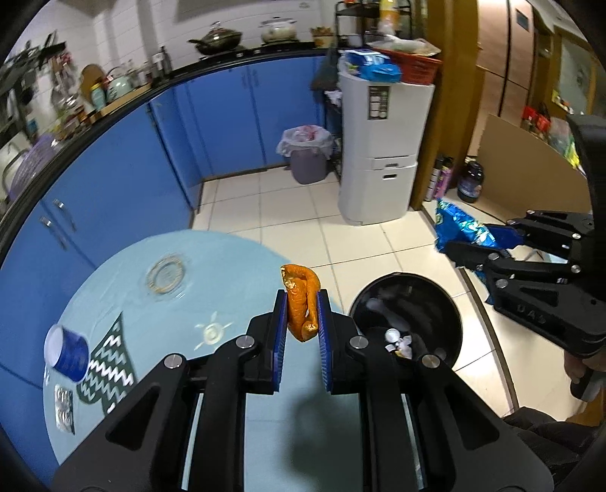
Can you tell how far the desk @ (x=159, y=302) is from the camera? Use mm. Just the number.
257
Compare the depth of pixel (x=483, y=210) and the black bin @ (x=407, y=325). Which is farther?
pixel (x=483, y=210)
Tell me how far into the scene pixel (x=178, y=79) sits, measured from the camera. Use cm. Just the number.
94.7
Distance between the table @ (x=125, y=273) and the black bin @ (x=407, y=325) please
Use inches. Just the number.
24.9
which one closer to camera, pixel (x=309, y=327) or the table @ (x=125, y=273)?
pixel (x=309, y=327)
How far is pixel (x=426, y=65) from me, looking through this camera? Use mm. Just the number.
551
